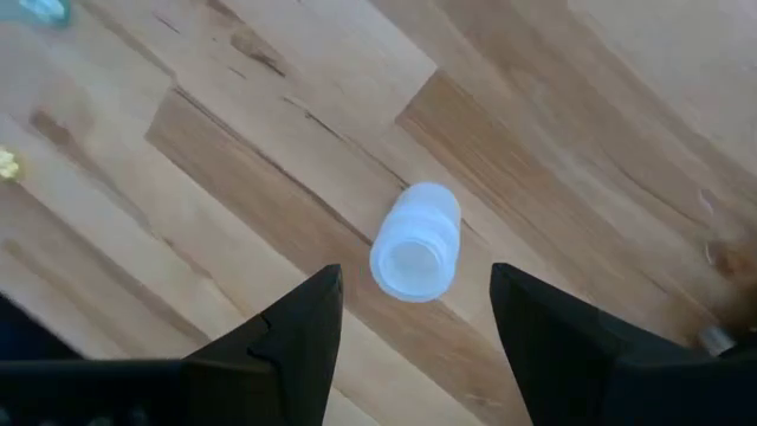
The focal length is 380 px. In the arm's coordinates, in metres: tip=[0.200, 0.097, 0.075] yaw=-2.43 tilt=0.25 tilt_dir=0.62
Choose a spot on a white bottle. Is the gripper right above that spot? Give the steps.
White bottle: pixel (415, 241)
Spot straight below the gripper: (434, 251)
Offset right in the image ≈ -0.007 m
Offset up in the image ≈ 0.003 m
Image right, in the arm's axes = (cos(yaw), sin(yaw)) = (cos(-2.43), sin(-2.43)) = (-0.757, -0.653)
Image up, in the arm's axes = (-sin(yaw), cos(yaw)) = (0.653, -0.757)
Move = offset right * image right + offset up * image up = -0.007 * (-0.757, -0.653) + 0.003 * (0.653, -0.757) = (0.007, 0.002) m
Goal = tip + move = (0.200, 0.097) + (0.007, 0.002) = (0.207, 0.099) m
Distance to move = sqrt(0.007^2 + 0.002^2) = 0.007 m
Lined up (within 0.02 m)? 0.007 < 0.02, so yes
